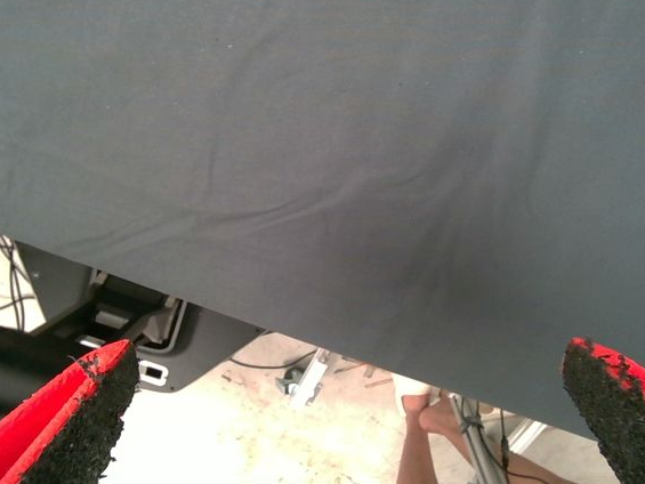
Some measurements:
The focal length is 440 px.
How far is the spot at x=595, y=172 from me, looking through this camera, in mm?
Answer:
Looks like 264 millimeters.
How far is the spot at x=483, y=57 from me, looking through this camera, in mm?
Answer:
Looks like 240 millimeters.
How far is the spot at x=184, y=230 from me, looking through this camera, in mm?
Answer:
Looks like 281 millimeters.
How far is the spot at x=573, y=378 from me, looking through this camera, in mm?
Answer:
Looks like 94 millimeters.
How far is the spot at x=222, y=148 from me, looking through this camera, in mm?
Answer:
Looks like 264 millimeters.
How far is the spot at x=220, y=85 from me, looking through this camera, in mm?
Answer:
Looks like 249 millimeters.
